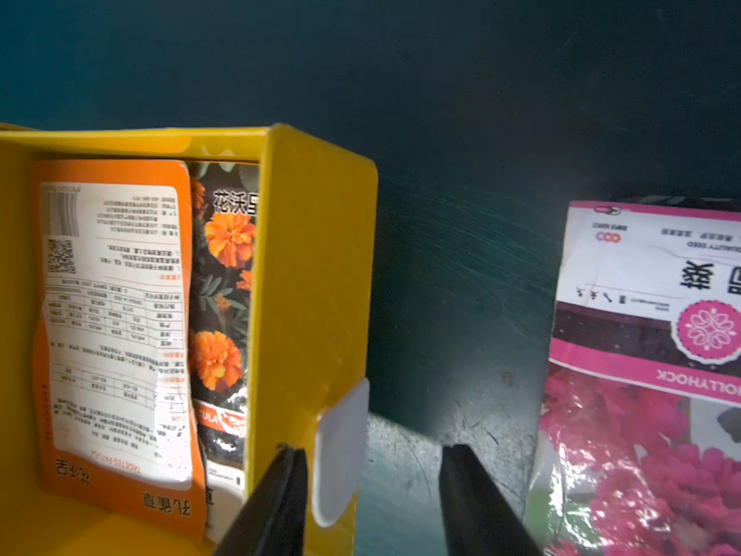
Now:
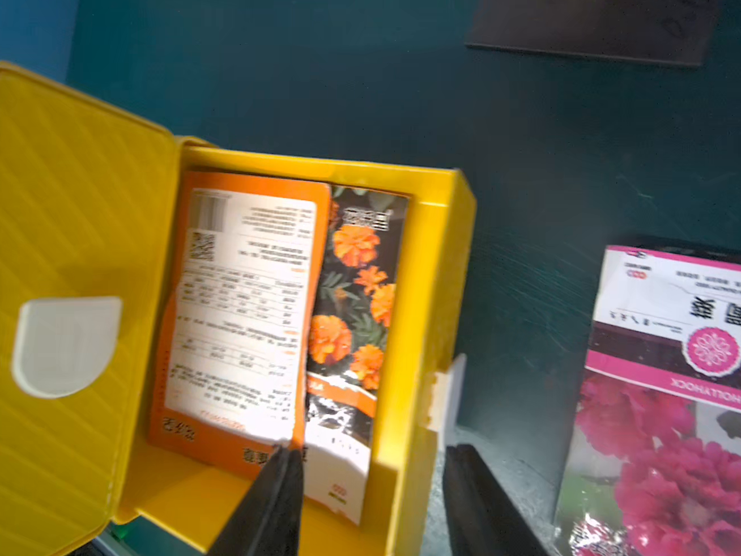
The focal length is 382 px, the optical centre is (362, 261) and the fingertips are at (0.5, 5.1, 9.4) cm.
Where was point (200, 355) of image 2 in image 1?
[81, 387]
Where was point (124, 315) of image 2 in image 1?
out of view
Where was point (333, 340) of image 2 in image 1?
[222, 362]
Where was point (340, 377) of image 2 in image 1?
[234, 405]
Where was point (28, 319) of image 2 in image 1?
out of view
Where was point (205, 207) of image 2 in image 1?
[54, 206]
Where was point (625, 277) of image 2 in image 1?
[594, 242]
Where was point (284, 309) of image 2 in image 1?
[160, 328]
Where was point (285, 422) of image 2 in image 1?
[181, 462]
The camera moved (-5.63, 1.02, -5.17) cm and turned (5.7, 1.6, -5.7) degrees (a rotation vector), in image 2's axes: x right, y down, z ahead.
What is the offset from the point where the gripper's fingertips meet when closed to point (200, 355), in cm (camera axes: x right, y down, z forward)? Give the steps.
Same point in image 1: (81, 387)
Lens distortion: small
With the camera's turn undone = (81, 387) rotated by (-5.7, -1.6, 5.7) degrees = (40, 403)
Parallax in x = 40 - 200 = -160 px
Pixels from centre = 40 - 362 = -322 px
Depth = (focal length × move right - pixels from centre × move ahead) / parallax = (382 × (-5.63) - (-322) × (-5.17)) / (-160) = (-2150.66 - 1664.74) / (-160) = -3815.4 / (-160) = 23.8 cm
Right of the camera ≈ -10.2 cm
Down from the camera ≈ 5.5 cm
From the fingertips = (right, down, depth) - fingertips = (-10.2, 5.5, 23.8) - (0.5, 5.1, 9.4) = (-10.7, 0.4, 14.4) cm
Between the fingers? no
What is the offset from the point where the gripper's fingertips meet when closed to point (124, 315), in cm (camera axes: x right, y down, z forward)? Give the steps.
Same point in image 1: out of view, so can't triangulate
Estimated depth ≈ 17.3 cm
Right of the camera = (x - centre x) × depth / focal length = (124 - 362) × 17.3 / 382 = -10.8 cm
Down from the camera = (y - centre y) × depth / focal length = (315 - 261) × 17.3 / 382 = 2.4 cm
From the fingertips = (right, down, depth) - fingertips = (-10.8, 2.4, 17.3) - (0.5, 5.1, 9.4) = (-11.3, -2.7, 7.9) cm
Between the fingers? no
